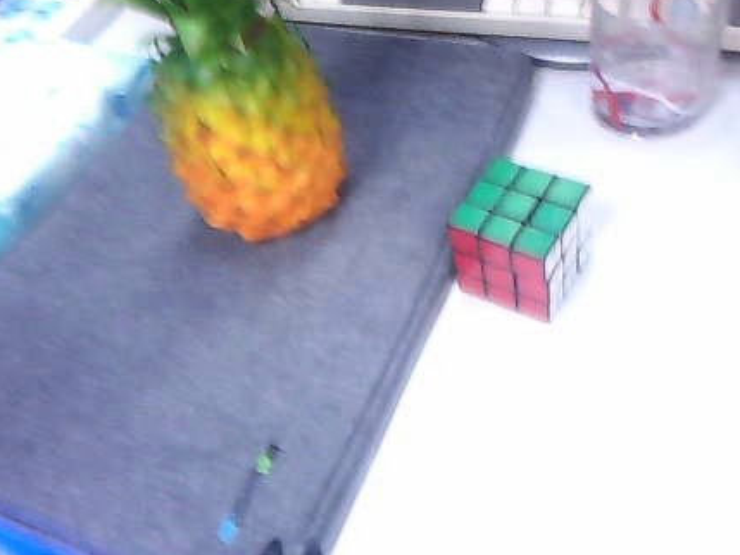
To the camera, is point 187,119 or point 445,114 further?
point 445,114

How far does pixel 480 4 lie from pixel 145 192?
272mm

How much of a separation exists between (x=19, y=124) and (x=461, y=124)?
0.306 metres

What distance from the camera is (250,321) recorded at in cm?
43.3

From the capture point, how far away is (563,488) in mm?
368

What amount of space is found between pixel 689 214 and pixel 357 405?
0.225m

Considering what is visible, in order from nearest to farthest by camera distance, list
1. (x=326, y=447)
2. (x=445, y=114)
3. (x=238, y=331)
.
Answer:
1. (x=326, y=447)
2. (x=238, y=331)
3. (x=445, y=114)

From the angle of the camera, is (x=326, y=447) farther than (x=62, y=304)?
No

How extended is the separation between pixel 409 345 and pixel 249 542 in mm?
127

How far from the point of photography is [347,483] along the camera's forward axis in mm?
374

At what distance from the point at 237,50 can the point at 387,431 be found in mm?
208

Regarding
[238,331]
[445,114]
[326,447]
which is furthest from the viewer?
[445,114]

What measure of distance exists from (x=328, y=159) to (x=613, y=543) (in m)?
0.246

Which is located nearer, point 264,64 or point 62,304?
point 264,64

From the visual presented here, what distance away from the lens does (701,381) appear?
388mm

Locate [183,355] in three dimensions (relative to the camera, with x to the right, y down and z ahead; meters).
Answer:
(-0.100, 0.042, 0.424)

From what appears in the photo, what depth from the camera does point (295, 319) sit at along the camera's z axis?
430 mm

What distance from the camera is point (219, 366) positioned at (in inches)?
16.40

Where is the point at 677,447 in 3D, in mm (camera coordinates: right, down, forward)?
(143, 79, 370)

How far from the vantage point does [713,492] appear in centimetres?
35.4

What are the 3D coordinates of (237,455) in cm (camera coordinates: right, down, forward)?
(-6.3, 8.5, 37.6)

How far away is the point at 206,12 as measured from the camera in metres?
0.383

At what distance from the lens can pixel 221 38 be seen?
0.393m
